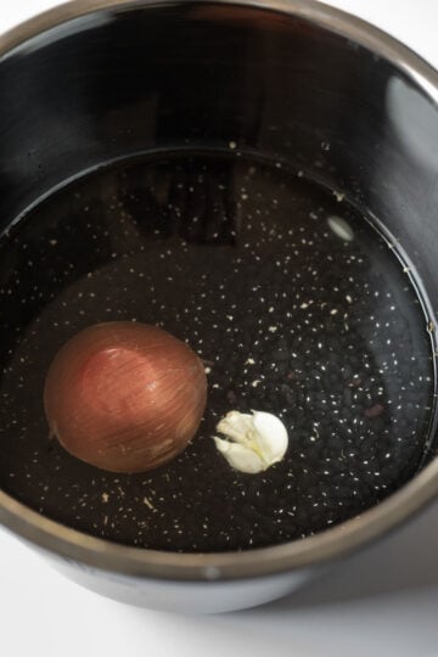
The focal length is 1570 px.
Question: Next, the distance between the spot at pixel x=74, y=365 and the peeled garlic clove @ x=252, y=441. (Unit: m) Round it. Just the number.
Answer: 0.09

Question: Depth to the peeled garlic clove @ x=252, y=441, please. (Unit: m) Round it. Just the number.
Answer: 0.71

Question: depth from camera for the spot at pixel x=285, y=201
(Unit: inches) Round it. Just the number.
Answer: 31

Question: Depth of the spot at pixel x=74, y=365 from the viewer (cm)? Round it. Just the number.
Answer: 72

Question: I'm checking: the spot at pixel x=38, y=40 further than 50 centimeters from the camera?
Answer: Yes

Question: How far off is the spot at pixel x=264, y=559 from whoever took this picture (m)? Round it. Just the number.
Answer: 0.58

